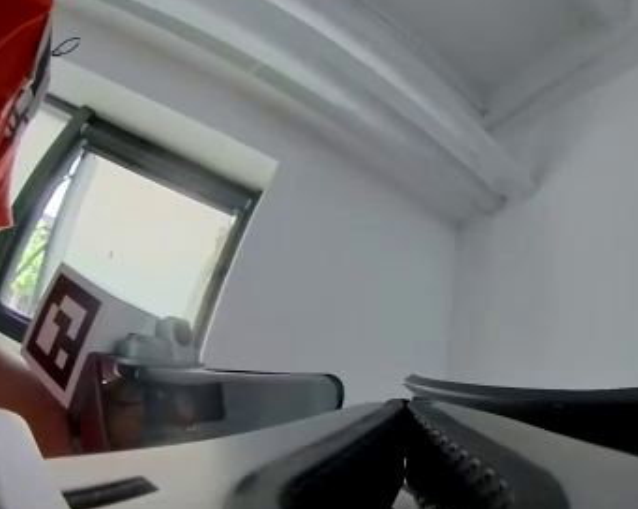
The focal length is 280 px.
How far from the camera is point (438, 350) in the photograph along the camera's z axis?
49.15 inches

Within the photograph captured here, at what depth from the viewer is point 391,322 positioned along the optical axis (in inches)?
46.73

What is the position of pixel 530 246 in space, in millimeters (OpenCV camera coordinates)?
(986, -39, 1083)

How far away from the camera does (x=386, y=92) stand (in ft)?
3.425

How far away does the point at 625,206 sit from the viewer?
683 millimetres

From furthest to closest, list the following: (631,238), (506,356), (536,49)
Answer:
(536,49)
(506,356)
(631,238)

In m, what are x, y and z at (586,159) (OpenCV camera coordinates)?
(1.259, -0.480, 0.923)

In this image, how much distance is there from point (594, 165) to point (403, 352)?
1283mm

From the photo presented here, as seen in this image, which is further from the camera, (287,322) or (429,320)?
(429,320)

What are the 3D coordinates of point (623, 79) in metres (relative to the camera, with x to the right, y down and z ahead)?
(1.552, -0.994, 0.783)

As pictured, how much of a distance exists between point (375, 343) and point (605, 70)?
80.87 inches

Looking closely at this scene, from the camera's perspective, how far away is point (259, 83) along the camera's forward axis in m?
1.137

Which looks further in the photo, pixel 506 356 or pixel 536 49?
pixel 536 49

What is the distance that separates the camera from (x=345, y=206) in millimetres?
1261

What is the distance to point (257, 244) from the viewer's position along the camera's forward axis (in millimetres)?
1050

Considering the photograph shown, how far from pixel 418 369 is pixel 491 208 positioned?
979 mm

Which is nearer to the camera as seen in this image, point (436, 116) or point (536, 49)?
point (436, 116)

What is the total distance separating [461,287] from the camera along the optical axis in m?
1.397

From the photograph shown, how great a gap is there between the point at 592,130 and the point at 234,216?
6.136ft

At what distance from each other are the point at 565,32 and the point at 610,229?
1.748m

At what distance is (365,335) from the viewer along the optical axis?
3.656 ft

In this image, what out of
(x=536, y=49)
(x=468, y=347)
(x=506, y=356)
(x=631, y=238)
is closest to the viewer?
(x=631, y=238)

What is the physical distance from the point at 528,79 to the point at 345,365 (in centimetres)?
236.3
